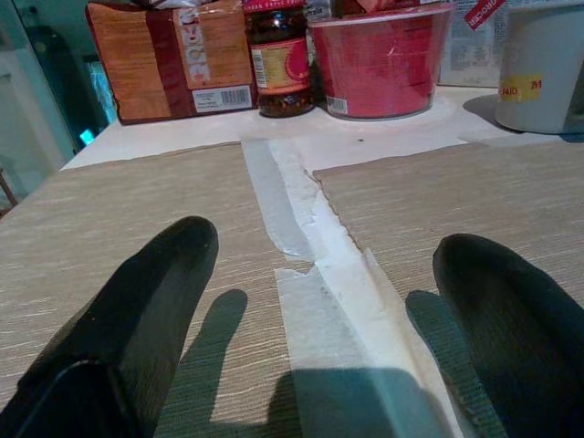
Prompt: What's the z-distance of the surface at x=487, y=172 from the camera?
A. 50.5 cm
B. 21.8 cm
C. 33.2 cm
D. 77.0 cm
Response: B.

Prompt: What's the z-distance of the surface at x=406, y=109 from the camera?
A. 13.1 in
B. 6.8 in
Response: A.

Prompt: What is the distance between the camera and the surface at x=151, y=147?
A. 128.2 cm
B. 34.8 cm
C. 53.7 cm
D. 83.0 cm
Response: B.

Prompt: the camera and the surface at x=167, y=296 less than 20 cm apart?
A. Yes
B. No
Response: A.

